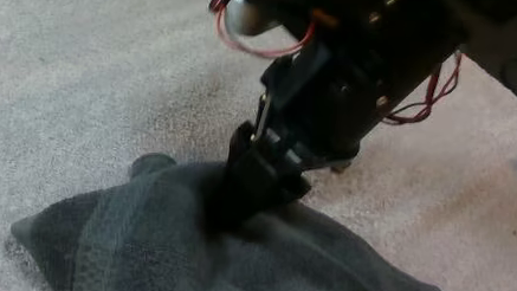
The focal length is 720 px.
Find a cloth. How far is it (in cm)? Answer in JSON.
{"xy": [288, 284], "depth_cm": 46.7}
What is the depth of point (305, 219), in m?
0.512
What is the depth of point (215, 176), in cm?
50.3
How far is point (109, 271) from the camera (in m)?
0.442
